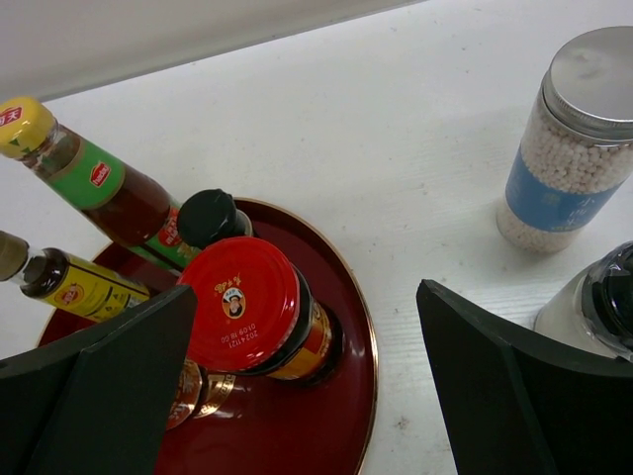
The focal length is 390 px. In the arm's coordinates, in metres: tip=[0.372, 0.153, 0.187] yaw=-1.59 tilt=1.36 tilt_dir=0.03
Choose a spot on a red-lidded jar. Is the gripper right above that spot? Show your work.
Red-lidded jar: at (260, 324)
Spot straight below the gripper: (367, 361)
Gap right in the picture ~ -0.029 m
Gap up in the picture ~ -0.003 m
Picture right, in the arm's axes = (cos(yaw), sin(yaw)) = (cos(-1.59), sin(-1.59)) = (-0.019, -1.000)
Picture up, in the arm's axes = (-sin(yaw), cos(yaw)) = (1.000, -0.019)
Move = gap right * picture right + gap up * picture up = -0.029 * (-0.019, -1.000) + (-0.003) * (1.000, -0.019) = (-0.002, 0.029) m
New position = tip + move = (0.372, 0.153) + (-0.002, 0.029) = (0.370, 0.182) m
Distance to move = sqrt((-0.002)**2 + 0.029**2) = 0.029 m
Lined up (within 0.02 m)? 0.029 >= 0.02, so no
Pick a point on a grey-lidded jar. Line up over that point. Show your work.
Grey-lidded jar: at (575, 155)
Spot straight below the gripper: (367, 361)
Gap right in the picture ~ 0.127 m
Gap up in the picture ~ 0.072 m
Picture right, in the arm's axes = (cos(yaw), sin(yaw)) = (cos(-1.59), sin(-1.59)) = (-0.019, -1.000)
Picture up, in the arm's axes = (-sin(yaw), cos(yaw)) = (1.000, -0.019)
Move = gap right * picture right + gap up * picture up = 0.127 * (-0.019, -1.000) + 0.072 * (1.000, -0.019) = (0.070, -0.128) m
New position = tip + move = (0.372, 0.153) + (0.070, -0.128) = (0.442, 0.025) m
Distance to move = sqrt(0.070**2 + (-0.128)**2) = 0.146 m
Lined up already (within 0.02 m)? 0.146 >= 0.02, so no
